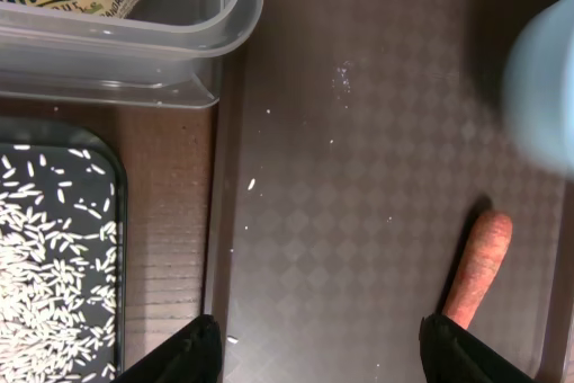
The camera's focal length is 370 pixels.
**Question:** What is the lateral distance, with direction, from the gripper tips to the brown serving tray at (x=366, y=157)?
a: right 0.03 meters
b: left 0.03 meters
**Answer:** a

**Question:** For alignment with the carrot at (x=489, y=240), is a left correction of the hand required?
a: Yes
b: No
**Answer:** b

**Question:** how far in front of the tool tip is the brown serving tray at (x=366, y=157), along the approach
a: 0.04 meters
b: 0.16 meters
c: 0.07 meters
d: 0.10 meters
**Answer:** b

**Question:** What forward distance along the tool axis separates the fingertips from the carrot at (x=489, y=240)?
a: 0.27 meters
b: 0.14 meters
**Answer:** b

